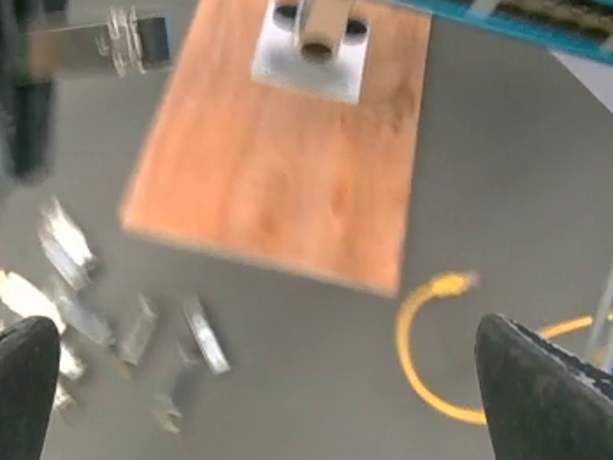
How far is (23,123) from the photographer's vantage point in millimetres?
192

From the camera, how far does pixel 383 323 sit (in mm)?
536

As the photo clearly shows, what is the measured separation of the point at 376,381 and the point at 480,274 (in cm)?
13.2

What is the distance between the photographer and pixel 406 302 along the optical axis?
0.55 m

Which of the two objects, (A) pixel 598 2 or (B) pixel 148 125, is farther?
(B) pixel 148 125

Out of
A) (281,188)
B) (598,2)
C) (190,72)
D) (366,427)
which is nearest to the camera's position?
(598,2)

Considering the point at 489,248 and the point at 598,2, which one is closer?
the point at 598,2

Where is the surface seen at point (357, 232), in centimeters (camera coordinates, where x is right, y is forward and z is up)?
(4.1, 55.9, -0.2)

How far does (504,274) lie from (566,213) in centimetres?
9.3

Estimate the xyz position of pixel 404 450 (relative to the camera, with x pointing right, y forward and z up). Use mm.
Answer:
(70, 494, -159)

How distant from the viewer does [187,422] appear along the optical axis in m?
0.47

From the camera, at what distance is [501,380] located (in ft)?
0.44

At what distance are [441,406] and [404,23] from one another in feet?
1.22

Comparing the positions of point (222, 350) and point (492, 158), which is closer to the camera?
point (222, 350)

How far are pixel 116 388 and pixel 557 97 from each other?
19.47 inches

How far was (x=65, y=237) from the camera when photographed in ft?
1.69

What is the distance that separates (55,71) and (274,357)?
14.12 inches

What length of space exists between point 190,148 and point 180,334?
15.8 cm

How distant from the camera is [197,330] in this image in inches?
19.75

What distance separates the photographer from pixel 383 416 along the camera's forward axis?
50.3cm

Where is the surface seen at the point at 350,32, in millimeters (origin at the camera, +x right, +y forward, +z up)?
(41, 655, 187)

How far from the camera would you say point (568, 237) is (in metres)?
0.60

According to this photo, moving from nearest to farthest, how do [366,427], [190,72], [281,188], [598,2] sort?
1. [598,2]
2. [366,427]
3. [281,188]
4. [190,72]
